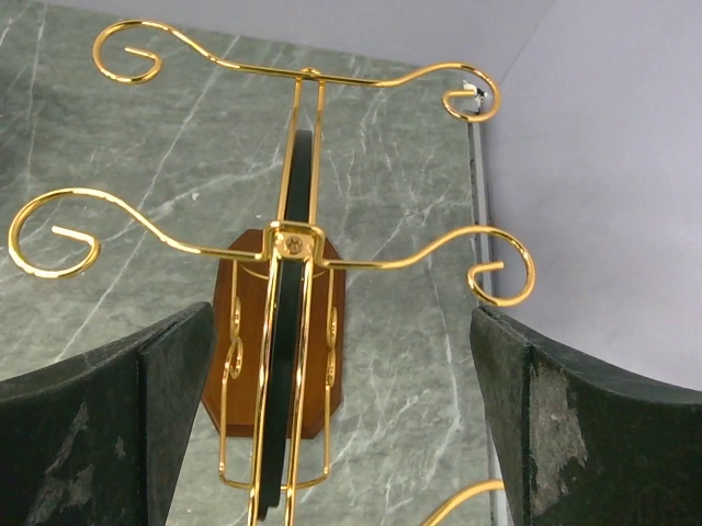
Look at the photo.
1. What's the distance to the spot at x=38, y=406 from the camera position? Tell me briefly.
The spot at x=38, y=406 sits about 6.2 cm away.
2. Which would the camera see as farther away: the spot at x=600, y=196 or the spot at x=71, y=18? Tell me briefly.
The spot at x=71, y=18, I'd say.
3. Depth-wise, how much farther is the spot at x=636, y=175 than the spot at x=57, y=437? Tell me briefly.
Estimated 28.5 cm.
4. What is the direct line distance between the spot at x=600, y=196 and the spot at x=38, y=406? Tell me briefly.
About 43.2 cm, straight-line.
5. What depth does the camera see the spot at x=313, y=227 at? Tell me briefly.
It's 18.8 cm away.
